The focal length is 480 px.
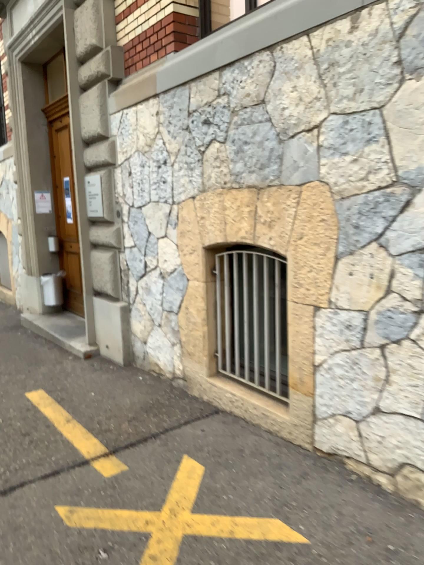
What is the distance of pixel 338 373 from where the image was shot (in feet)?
8.30

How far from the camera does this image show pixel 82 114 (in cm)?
487

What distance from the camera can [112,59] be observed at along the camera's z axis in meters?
4.35

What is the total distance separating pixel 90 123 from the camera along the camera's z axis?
480 centimetres

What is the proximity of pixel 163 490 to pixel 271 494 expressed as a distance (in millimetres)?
572

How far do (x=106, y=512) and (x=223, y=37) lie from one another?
9.25ft

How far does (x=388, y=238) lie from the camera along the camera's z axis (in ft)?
7.16

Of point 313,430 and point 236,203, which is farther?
point 236,203

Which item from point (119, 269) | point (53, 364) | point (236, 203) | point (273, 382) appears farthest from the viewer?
point (53, 364)

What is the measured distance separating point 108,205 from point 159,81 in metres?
1.46

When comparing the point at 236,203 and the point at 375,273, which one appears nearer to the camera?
the point at 375,273

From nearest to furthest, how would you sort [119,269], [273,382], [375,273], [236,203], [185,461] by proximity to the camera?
1. [375,273]
2. [185,461]
3. [236,203]
4. [273,382]
5. [119,269]

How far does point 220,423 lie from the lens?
3.26 meters

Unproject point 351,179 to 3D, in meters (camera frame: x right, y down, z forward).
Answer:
(0.68, -0.48, 2.32)

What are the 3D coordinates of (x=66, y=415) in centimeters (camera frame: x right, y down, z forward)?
(-107, 102, 351)

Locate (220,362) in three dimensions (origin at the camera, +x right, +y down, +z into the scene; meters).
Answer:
(0.07, 0.65, 3.62)

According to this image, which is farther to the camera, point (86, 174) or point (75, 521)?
point (86, 174)

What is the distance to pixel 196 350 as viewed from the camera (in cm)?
370

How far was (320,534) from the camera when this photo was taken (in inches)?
82.6

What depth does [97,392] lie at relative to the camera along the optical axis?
4.00 meters

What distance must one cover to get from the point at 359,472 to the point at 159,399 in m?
1.76

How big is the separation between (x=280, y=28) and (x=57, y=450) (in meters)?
2.84

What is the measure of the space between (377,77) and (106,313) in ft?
11.2
